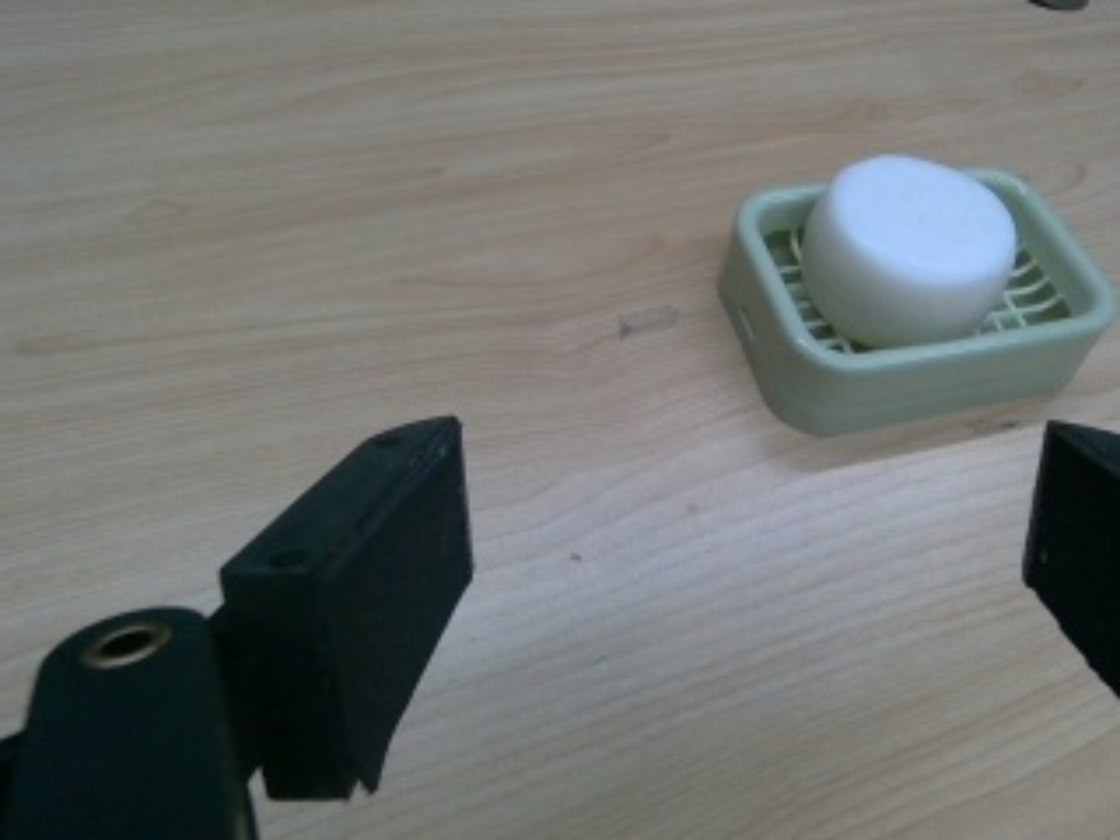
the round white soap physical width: 6 cm
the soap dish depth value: 23 cm
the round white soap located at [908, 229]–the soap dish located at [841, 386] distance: 5 cm
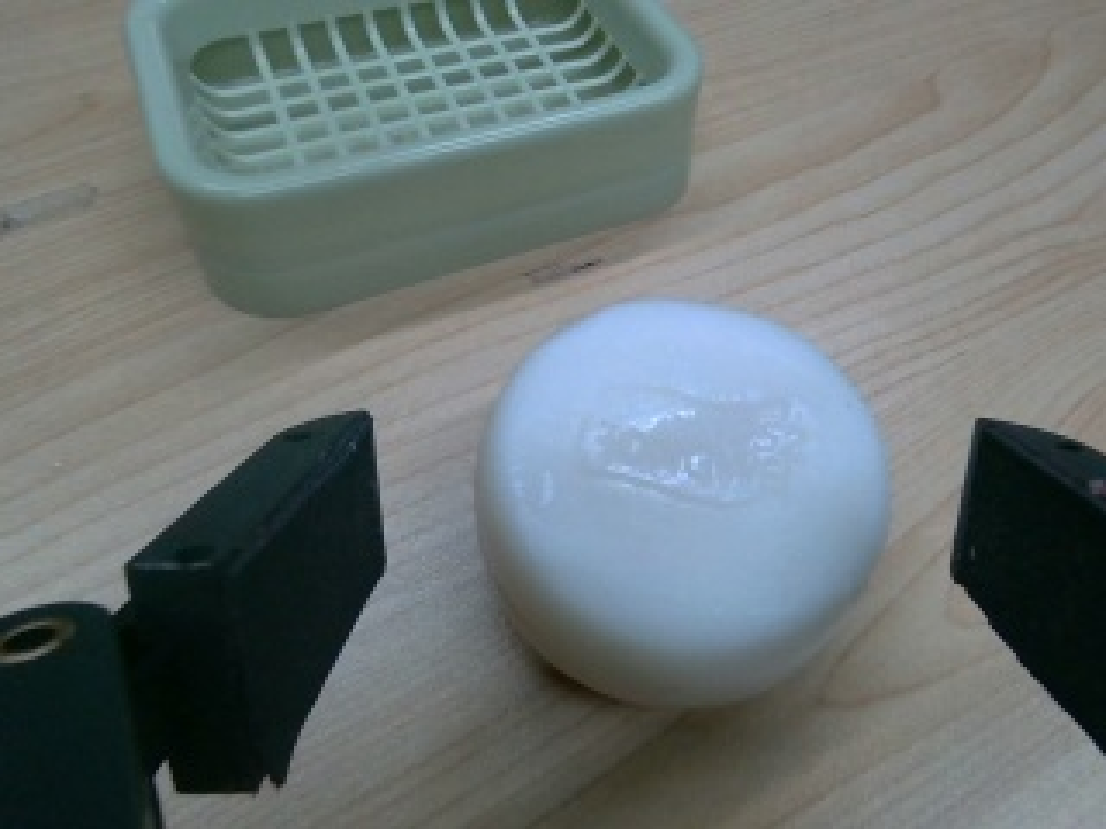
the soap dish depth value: 19 cm
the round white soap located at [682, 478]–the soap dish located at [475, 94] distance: 13 cm
